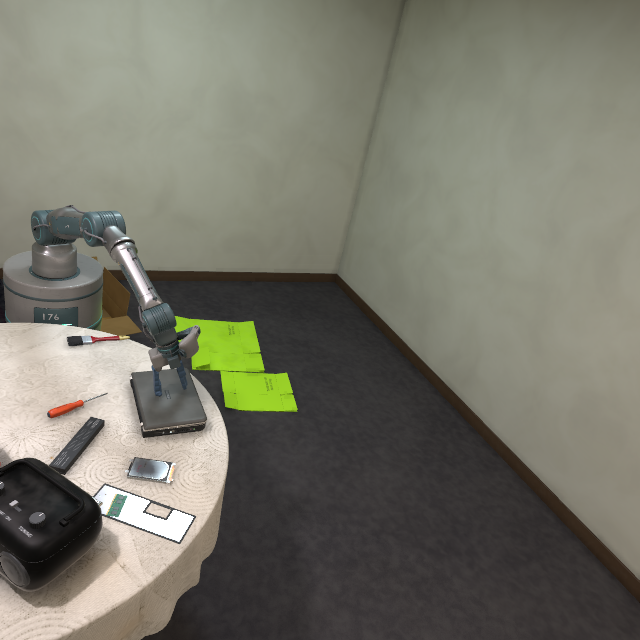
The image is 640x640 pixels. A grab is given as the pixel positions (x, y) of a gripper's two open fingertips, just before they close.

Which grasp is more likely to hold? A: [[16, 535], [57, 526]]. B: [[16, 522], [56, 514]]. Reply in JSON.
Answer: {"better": "B", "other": "slips"}

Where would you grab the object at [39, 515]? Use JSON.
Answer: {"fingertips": [[22, 525], [51, 520]]}

